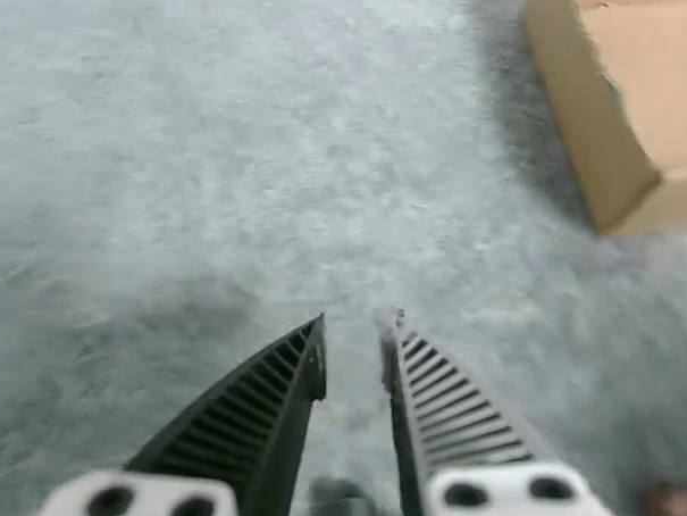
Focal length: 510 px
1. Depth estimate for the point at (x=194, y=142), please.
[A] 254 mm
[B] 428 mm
[A]
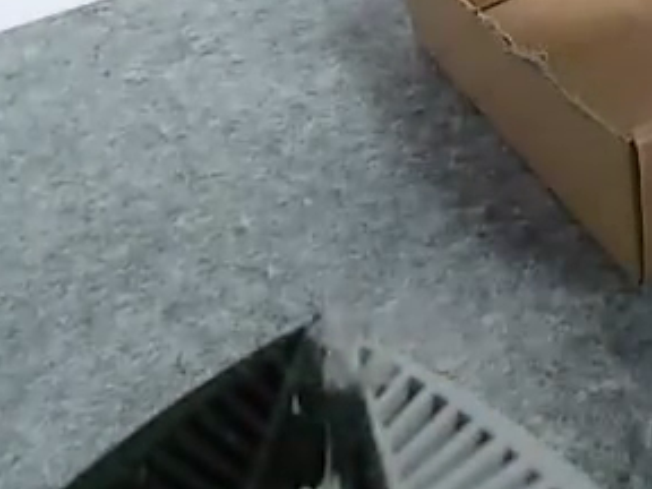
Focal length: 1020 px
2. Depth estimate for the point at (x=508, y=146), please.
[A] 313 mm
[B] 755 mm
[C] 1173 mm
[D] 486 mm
[A]
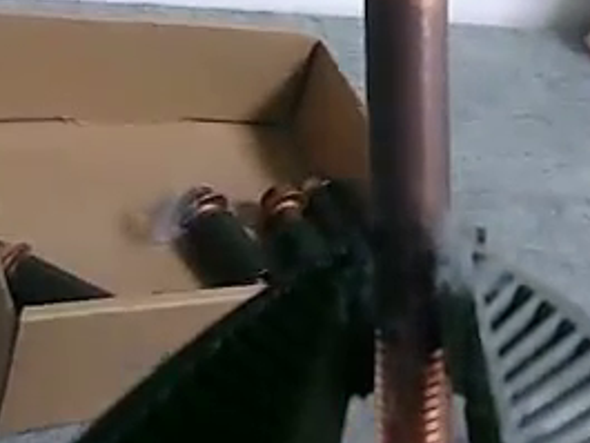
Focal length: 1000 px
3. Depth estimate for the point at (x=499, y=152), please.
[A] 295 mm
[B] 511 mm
[B]
